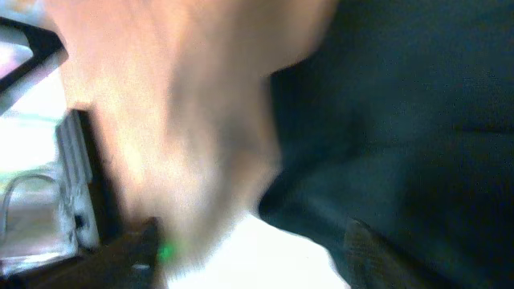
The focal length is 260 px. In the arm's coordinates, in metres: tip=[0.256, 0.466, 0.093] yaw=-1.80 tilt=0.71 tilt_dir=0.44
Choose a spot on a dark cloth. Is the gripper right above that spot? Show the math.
Dark cloth: at (393, 104)
Where the gripper would land: (317, 209)
Offset right in the picture ≈ 0.047 m
Offset up in the picture ≈ 0.065 m
Picture right, in the arm's axes = (cos(yaw), sin(yaw)) = (cos(-1.80), sin(-1.80)) = (-0.227, -0.974)
Picture up, in the arm's axes = (-sin(yaw), cos(yaw)) = (0.974, -0.227)
Move = offset right * picture right + offset up * picture up = 0.047 * (-0.227, -0.974) + 0.065 * (0.974, -0.227) = (0.053, -0.061) m
Target = tip + move = (0.256, 0.466) + (0.053, -0.061) = (0.309, 0.405) m
Distance to move = sqrt(0.053^2 + (-0.061)^2) = 0.081 m
Lined up (within 0.02 m)? 0.081 >= 0.02, so no
